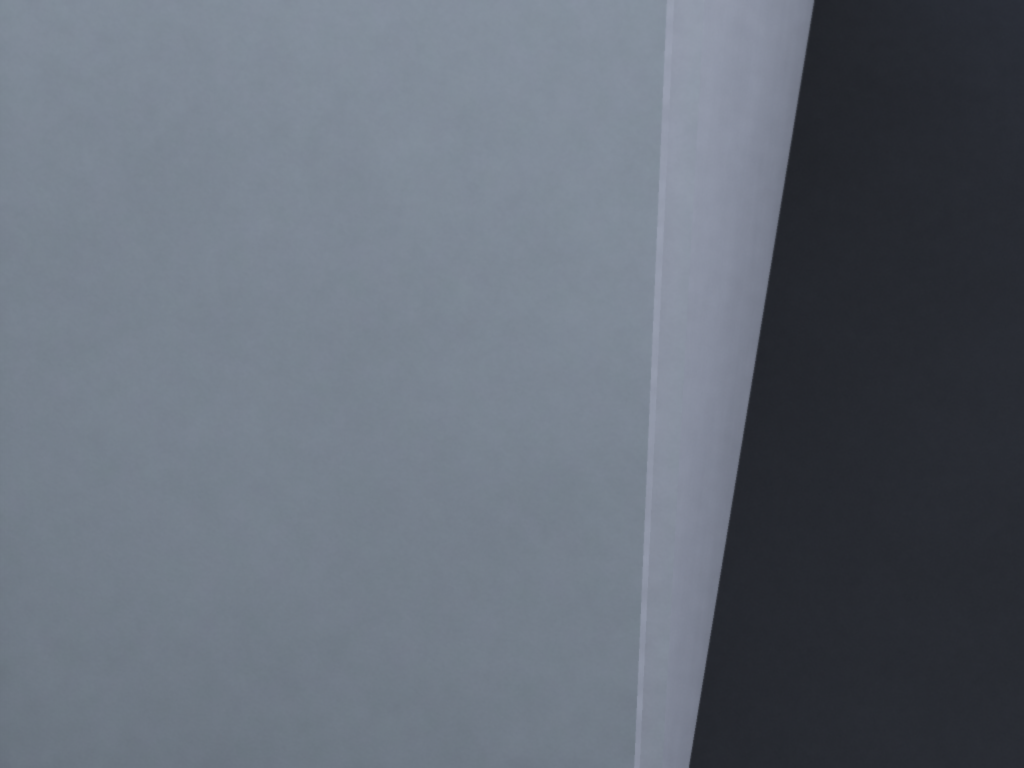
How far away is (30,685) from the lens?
1.078ft

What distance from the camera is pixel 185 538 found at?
0.992 feet

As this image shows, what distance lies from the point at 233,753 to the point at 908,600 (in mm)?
170

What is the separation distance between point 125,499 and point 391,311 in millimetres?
56

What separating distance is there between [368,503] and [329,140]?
5.8 cm

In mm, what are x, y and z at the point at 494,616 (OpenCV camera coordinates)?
(-2, 33, 300)

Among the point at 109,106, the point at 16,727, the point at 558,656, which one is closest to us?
the point at 109,106

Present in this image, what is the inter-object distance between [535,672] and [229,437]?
2.25 inches

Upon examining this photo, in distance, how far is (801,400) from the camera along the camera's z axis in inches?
19.49

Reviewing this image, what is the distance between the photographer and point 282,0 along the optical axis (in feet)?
0.804

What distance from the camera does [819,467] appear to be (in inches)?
18.73

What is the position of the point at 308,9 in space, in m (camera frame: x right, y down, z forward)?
(-0.024, -0.044, 0.245)

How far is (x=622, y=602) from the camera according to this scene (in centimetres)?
29.4

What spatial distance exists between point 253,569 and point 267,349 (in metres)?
0.041

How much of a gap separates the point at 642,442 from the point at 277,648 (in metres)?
0.071

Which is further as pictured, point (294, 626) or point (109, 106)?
point (294, 626)

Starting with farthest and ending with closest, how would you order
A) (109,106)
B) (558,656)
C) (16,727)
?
1. (16,727)
2. (558,656)
3. (109,106)

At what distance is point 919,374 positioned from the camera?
1.649 feet

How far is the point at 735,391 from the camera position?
1.394ft

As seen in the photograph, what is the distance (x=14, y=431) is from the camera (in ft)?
0.970

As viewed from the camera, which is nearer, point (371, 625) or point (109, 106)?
point (109, 106)

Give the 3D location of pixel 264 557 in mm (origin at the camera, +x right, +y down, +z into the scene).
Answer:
(-35, 25, 302)
